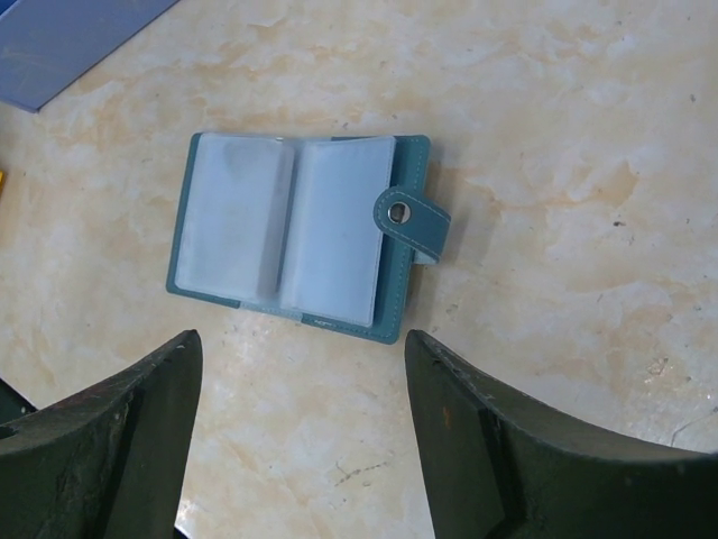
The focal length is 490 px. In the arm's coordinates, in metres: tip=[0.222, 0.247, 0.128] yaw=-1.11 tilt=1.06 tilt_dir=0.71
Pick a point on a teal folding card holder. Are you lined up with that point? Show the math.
Teal folding card holder: pixel (307, 225)
Where the gripper would land if it went straight down: (387, 340)
Offset right in the image ≈ -0.044 m
Offset up in the image ≈ 0.062 m
Image right, in the arm's axes = (cos(yaw), sin(yaw)) = (cos(-1.11), sin(-1.11)) = (0.445, -0.896)
Image up, in the arm's axes = (-sin(yaw), cos(yaw)) = (0.896, 0.445)
Move = offset right × image right + offset up × image up = -0.044 × (0.445, -0.896) + 0.062 × (0.896, 0.445) = (0.036, 0.067) m
New position = tip + move = (0.222, 0.247) + (0.036, 0.067) = (0.258, 0.314) m
Length of the move = √(0.036² + 0.067²) = 0.076 m
Lined up (within 0.02 m)? 0.076 ≥ 0.02, so no
